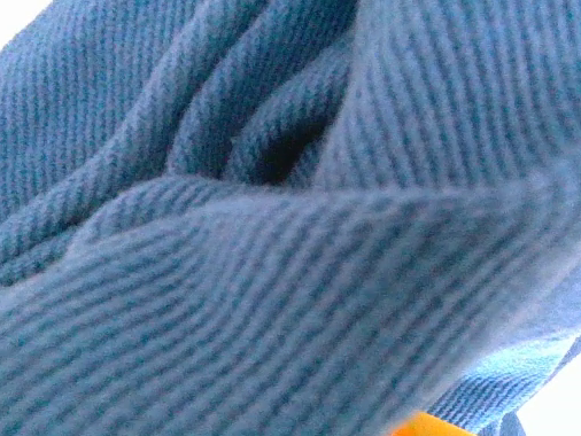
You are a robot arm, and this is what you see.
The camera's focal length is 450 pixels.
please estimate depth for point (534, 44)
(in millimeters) 68
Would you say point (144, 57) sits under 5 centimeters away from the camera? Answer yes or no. No.
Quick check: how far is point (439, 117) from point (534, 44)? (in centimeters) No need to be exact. 2
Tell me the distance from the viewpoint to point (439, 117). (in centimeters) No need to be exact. 7
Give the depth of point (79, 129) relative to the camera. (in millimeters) 96
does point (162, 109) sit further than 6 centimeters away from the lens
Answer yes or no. Yes.
